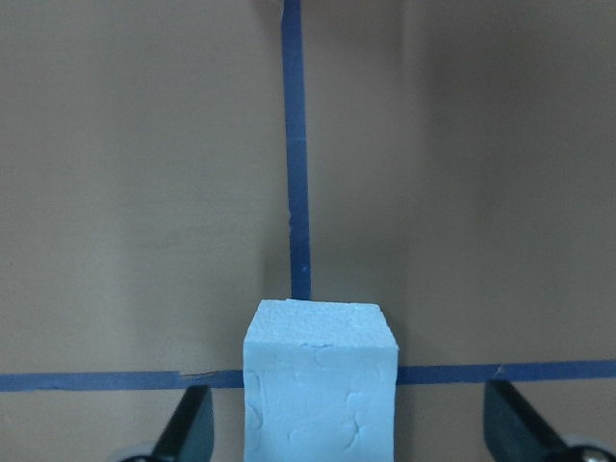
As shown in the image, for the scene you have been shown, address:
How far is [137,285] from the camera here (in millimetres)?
224

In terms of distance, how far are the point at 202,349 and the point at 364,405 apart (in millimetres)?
97

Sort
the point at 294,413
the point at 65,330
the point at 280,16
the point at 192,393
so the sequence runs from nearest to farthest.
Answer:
the point at 192,393 → the point at 294,413 → the point at 280,16 → the point at 65,330

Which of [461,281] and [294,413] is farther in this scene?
[461,281]

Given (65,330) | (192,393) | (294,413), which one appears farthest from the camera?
(65,330)

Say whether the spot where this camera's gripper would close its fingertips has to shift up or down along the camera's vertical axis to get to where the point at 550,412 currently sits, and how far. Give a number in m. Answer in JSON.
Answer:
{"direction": "down", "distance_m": 0.036}

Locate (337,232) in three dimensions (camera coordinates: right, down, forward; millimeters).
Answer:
(13, 0, 220)

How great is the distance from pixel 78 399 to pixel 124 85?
0.162m

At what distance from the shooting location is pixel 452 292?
8.80 inches

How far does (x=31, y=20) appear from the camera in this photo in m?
0.208

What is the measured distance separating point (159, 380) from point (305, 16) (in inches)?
7.63

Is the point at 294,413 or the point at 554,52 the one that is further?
the point at 554,52

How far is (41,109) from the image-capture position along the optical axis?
8.39 inches

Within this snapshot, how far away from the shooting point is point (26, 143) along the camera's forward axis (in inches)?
8.48

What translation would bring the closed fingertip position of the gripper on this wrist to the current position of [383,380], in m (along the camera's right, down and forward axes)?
(0.015, -0.002, 0.008)

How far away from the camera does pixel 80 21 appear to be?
0.682ft

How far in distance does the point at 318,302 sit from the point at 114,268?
0.340 ft

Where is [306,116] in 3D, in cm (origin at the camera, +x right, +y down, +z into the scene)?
(-0.2, -5.5, 21.3)

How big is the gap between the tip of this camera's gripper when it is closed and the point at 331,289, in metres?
0.070

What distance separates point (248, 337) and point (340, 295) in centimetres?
6.6

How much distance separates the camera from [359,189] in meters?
0.217

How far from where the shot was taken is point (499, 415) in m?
0.134

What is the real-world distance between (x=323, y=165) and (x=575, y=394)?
176mm

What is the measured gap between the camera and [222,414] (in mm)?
233

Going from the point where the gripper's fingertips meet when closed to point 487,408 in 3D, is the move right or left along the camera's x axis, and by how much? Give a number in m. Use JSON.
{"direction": "right", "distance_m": 0.044}

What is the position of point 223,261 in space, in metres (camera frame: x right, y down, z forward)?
(-0.043, 0.014, 0.222)

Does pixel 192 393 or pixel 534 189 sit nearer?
pixel 192 393
